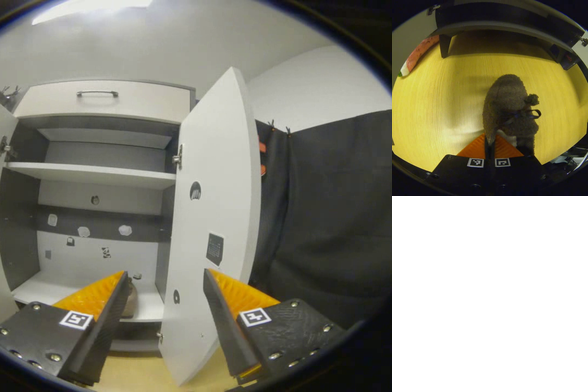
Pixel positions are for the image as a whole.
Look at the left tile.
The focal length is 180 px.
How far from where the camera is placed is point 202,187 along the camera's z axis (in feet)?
0.878

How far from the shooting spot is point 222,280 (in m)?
0.126

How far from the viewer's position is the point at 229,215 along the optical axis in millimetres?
192

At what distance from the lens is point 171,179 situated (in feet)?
1.376

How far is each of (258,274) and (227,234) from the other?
3.064ft

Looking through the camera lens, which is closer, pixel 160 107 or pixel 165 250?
pixel 160 107

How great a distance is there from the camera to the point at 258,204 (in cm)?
16.3

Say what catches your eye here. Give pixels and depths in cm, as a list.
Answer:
- shoe cabinet (97, 174): 38.6 cm
- drawer (97, 100): 33.2 cm

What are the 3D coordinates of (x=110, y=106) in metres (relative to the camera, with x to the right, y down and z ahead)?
(-0.202, -0.258, 0.345)

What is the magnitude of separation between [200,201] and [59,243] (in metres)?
0.604

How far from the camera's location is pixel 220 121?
0.743ft

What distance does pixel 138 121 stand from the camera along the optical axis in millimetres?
394

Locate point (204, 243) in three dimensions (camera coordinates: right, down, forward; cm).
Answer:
(1.3, 7.5, 23.7)

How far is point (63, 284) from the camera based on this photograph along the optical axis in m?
0.421

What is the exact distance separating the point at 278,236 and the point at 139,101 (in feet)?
3.371

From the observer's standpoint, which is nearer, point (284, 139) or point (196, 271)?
point (196, 271)

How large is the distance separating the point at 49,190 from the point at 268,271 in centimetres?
125.2
